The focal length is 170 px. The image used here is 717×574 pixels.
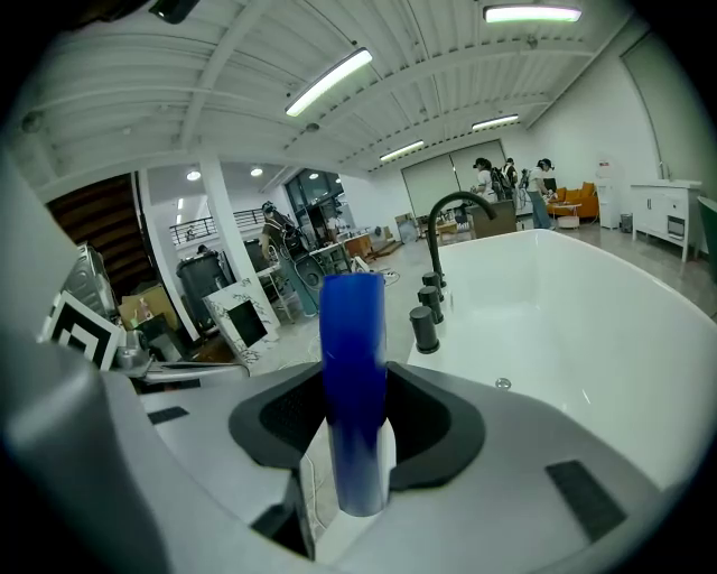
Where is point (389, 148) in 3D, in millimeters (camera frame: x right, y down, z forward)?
(830, -3656, 3869)

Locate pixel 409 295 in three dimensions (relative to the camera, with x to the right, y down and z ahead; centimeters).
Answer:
(58.2, 14.3, 189.7)

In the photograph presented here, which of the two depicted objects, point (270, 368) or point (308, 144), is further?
point (308, 144)

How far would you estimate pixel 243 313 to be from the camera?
1530mm

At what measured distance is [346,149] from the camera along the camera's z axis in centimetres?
357.3

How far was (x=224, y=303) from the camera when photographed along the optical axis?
1.386 m

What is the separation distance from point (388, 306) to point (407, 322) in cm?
41.5

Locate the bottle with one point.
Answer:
(352, 381)

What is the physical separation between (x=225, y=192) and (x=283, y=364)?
229.7 cm

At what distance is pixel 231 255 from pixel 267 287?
30.23 inches

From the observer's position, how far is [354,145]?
3441mm

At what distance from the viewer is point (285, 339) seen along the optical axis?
1832 mm

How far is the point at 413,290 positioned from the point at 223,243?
2540 millimetres

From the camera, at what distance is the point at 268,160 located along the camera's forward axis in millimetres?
2535

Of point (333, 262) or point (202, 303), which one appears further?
point (333, 262)

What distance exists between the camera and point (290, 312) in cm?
271.9

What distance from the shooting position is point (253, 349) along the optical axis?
5.093ft

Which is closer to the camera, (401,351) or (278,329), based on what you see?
(401,351)
